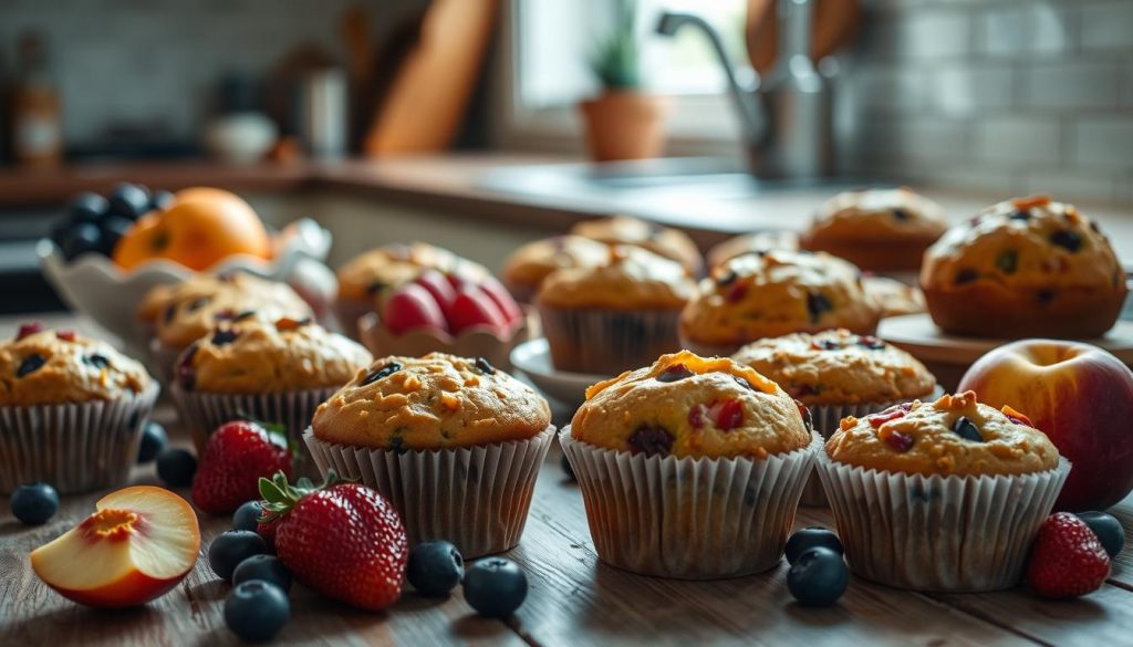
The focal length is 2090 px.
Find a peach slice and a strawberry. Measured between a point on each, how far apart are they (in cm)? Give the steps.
Peach slice: pixel (124, 550), depth ≈ 59.1 cm
Strawberry: pixel (340, 540), depth ≈ 58.2 cm
Offset in the image plane ≈ 6.2 cm
Depth offset = 59.1 - 58.2 = 0.9 cm
Distance = sqrt(offset in the image plane^2 + depth offset^2) = sqrt(6.2^2 + 0.9^2) = 6.3 cm
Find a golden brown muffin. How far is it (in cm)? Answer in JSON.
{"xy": [692, 411], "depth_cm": 61.8}
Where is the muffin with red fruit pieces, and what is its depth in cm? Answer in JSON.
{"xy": [692, 467], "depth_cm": 61.3}
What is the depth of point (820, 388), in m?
0.688
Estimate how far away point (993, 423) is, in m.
0.615
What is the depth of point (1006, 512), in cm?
59.7
